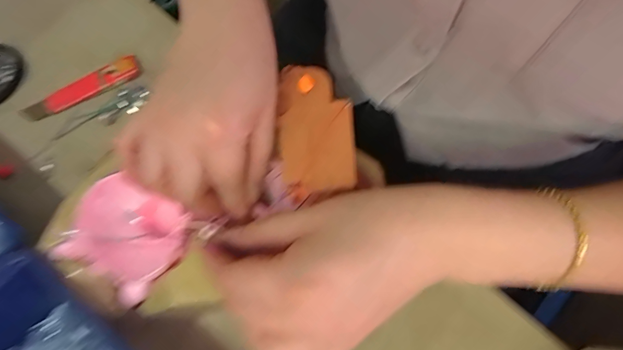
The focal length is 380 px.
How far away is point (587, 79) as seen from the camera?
19.5 cm

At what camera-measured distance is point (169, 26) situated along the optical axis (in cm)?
36.6

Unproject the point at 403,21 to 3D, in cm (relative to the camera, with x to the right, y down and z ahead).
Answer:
(5.5, -9.3, 23.4)

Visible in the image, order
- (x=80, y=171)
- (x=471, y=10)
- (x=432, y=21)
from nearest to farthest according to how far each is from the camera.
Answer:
1. (x=471, y=10)
2. (x=432, y=21)
3. (x=80, y=171)

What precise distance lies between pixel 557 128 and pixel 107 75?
1.113 ft

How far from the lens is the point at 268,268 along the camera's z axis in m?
0.168

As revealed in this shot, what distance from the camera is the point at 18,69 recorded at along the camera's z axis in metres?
0.329

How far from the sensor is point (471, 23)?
0.201 meters

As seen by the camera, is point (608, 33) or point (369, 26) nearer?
point (608, 33)

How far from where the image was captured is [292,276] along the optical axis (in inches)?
6.47

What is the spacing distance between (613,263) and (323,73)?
187mm

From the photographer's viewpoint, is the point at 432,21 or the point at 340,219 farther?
the point at 432,21

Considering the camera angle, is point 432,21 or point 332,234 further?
point 432,21

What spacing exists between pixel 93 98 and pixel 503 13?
0.311 meters

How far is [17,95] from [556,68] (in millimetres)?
407

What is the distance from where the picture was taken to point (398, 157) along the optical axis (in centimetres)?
35.7

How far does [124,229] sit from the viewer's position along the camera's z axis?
0.240 metres

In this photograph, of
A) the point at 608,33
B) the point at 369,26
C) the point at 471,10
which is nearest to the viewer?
the point at 608,33

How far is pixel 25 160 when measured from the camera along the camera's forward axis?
299 mm

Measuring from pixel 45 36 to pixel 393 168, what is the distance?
1.191 ft

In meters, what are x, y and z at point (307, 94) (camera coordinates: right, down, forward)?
(-0.003, -0.052, 0.246)

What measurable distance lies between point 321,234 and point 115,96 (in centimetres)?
24.6

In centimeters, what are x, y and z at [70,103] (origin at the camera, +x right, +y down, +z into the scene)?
(-21.1, -6.3, 31.7)
